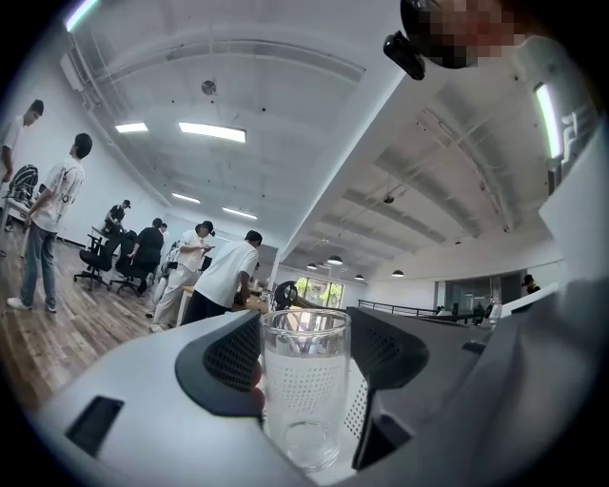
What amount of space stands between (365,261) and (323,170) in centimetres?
578.6

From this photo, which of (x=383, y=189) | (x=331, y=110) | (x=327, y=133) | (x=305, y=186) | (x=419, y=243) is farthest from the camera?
(x=419, y=243)

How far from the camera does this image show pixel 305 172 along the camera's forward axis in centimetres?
325.7

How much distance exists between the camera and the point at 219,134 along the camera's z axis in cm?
160.9

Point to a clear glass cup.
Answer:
(304, 384)

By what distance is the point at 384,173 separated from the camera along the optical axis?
8.941 ft

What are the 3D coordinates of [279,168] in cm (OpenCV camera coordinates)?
(-57.2, -178.1, 329.7)

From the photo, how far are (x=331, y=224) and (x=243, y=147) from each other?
3.719 meters

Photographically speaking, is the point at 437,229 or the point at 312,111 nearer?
the point at 312,111

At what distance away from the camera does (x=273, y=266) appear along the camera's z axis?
207.32 inches

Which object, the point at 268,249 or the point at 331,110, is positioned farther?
the point at 268,249

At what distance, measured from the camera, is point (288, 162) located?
3.039 metres

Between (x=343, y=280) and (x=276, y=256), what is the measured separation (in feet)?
12.102

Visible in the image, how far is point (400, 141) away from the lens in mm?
1895

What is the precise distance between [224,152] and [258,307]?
3583mm

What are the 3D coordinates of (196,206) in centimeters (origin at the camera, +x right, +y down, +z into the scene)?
(-427.1, -138.6, 496.5)

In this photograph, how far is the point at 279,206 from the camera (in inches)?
199.64

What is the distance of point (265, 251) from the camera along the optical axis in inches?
210.49
